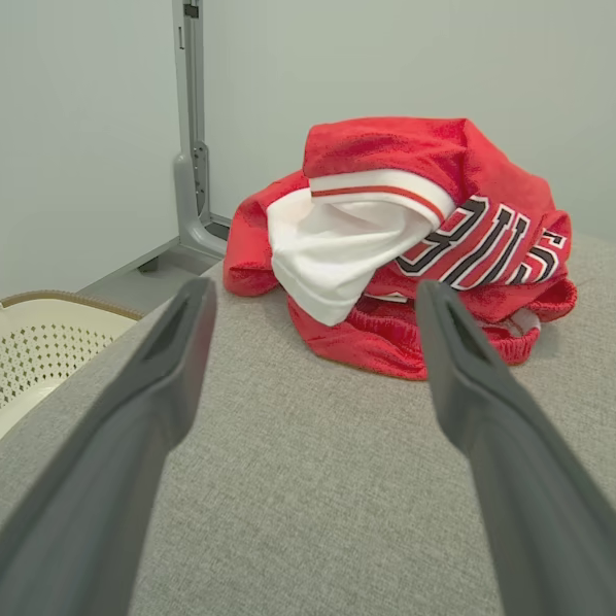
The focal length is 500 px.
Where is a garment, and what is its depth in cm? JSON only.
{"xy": [408, 204], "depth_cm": 25.0}
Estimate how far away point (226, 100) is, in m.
0.966
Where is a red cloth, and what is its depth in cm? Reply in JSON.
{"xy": [494, 250], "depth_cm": 26.4}
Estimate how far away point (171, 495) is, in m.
0.229
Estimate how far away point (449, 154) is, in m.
0.251
